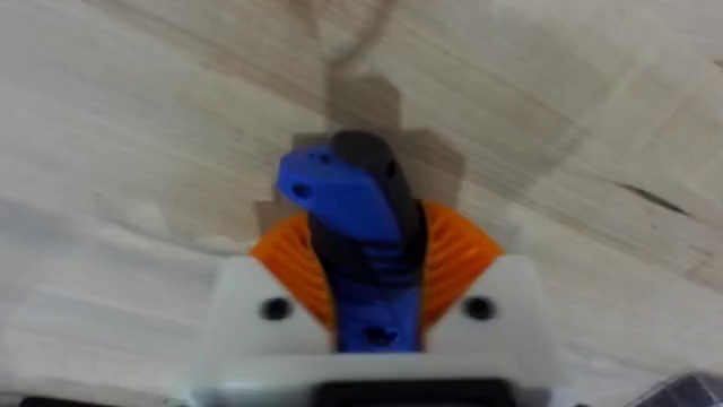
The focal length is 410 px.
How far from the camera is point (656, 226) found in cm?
22.3

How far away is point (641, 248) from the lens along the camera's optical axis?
23.1 centimetres

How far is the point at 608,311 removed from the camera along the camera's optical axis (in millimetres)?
261

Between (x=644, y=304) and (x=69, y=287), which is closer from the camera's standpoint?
(x=69, y=287)

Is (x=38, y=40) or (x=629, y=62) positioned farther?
(x=629, y=62)

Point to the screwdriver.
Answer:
(351,193)

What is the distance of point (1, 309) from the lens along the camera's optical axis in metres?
0.21

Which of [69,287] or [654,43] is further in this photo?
[69,287]

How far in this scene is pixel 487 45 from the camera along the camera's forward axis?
0.16 m

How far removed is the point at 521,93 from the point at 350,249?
0.10m

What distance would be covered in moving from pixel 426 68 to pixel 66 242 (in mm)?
178

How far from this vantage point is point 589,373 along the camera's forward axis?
11.86 inches

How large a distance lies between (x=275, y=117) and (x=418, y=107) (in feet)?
0.19

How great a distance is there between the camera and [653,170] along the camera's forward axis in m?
0.20

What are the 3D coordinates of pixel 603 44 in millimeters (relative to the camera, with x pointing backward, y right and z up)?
(-162, 93, 60)

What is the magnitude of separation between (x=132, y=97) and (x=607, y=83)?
0.19m

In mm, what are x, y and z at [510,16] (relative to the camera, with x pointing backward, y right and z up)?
(-153, 53, 67)

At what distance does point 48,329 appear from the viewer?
21.9 centimetres
